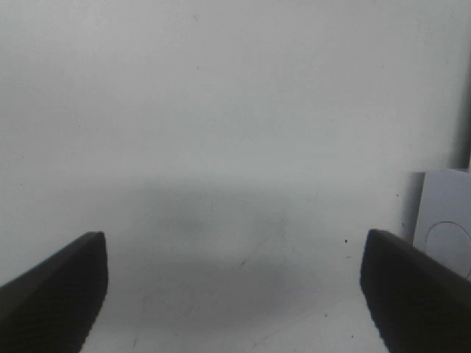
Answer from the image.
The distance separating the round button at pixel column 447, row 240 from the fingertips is 16.9 centimeters.
